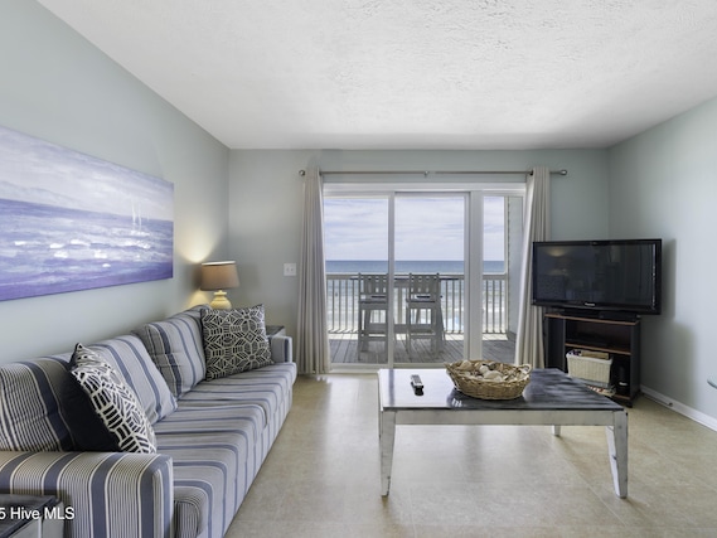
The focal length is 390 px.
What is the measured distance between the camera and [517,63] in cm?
238

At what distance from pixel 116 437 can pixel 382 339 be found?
3308 mm

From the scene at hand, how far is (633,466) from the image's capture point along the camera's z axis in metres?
2.39

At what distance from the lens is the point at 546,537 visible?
177 cm

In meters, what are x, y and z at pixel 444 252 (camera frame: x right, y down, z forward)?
(0.98, -0.19, 4.45)

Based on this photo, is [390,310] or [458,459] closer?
[458,459]

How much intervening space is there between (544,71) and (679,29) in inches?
26.4

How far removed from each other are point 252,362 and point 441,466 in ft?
4.85

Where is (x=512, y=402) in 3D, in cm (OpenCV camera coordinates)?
(83, 72, 211)

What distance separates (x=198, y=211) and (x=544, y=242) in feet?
11.1

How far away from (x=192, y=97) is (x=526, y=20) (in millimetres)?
2305

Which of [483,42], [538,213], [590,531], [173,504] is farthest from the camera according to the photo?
[538,213]

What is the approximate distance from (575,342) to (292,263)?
2983mm

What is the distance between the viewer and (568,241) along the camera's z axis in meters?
3.93

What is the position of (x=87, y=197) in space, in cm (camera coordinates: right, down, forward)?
(-145, -39, 212)

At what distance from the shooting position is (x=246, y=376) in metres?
2.75

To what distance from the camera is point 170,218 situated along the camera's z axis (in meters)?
3.03

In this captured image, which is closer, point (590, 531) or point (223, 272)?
point (590, 531)

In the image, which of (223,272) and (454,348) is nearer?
(223,272)

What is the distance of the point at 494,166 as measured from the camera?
4271 millimetres

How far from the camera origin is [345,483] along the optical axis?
2.22 metres

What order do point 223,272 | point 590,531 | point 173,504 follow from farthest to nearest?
point 223,272 → point 590,531 → point 173,504

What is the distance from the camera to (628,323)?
3392mm
